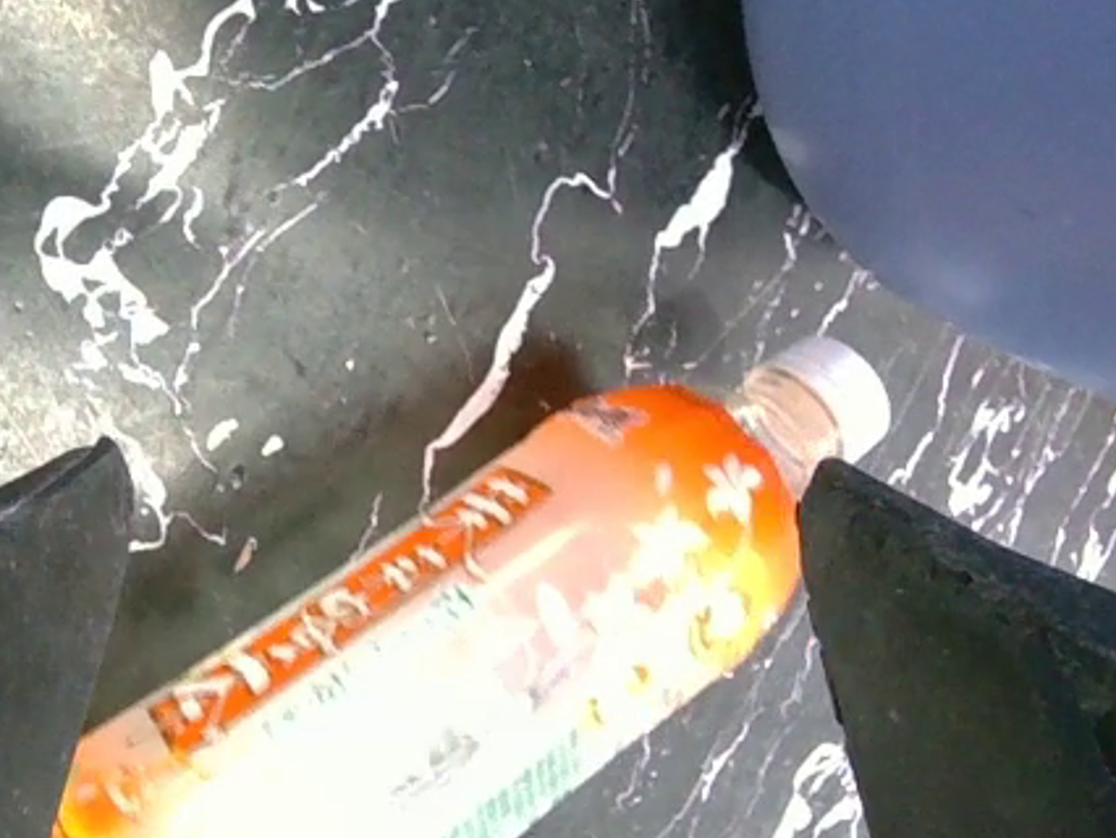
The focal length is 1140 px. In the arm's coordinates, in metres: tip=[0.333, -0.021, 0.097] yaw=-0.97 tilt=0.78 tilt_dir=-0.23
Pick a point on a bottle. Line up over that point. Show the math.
Bottle: at (302, 792)
Going straight down, the gripper lands at: (212, 307)
Gap right in the picture ≈ -0.020 m, ignoring height (the point only appears right of the landing spot because of the viewpoint)
Gap up in the picture ≈ -0.053 m
Picture right, in the arm's axes = (cos(yaw), sin(yaw)) = (cos(-0.97), sin(-0.97)) = (0.565, -0.825)
Picture up, in the arm's axes = (-sin(yaw), cos(yaw)) = (0.825, 0.565)
Move = gap right × picture right + gap up × picture up = -0.020 × (0.565, -0.825) + (-0.053) × (0.825, 0.565) = (-0.055, -0.013) m
Goal = tip + move = (0.333, -0.021) + (-0.055, -0.013) = (0.278, -0.034) m
Distance to move = √((-0.055)² + (-0.013)²) = 0.057 m
Lined up before the move (within 0.02 m)? 0.057 ≥ 0.02, so no
